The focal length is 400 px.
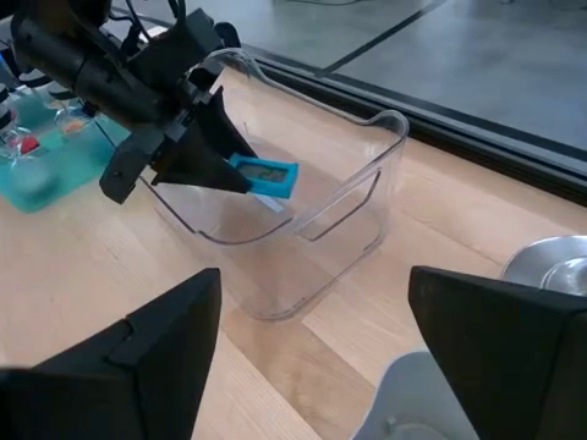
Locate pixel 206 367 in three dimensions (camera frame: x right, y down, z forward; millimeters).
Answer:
(-20, 34, 92)

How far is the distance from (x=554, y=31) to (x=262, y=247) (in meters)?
2.826

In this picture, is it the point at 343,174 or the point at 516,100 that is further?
the point at 516,100

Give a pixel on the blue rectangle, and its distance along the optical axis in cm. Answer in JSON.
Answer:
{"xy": [263, 177], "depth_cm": 34.3}

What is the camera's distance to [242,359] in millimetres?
291

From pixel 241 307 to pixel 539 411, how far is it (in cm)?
27.5

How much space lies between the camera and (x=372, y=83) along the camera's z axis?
2.203 m

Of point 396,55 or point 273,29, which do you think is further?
point 273,29

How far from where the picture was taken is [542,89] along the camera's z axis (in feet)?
6.367

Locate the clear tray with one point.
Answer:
[297,232]

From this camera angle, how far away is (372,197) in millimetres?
285

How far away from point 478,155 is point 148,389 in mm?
407

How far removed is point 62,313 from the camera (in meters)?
0.342

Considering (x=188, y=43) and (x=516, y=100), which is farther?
(x=516, y=100)

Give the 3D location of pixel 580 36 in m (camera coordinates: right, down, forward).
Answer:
(1.612, -1.034, 2.252)

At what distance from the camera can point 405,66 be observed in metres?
2.281

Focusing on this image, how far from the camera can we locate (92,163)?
467 millimetres

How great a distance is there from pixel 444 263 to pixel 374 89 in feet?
6.563

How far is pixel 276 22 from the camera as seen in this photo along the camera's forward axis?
9.917 feet
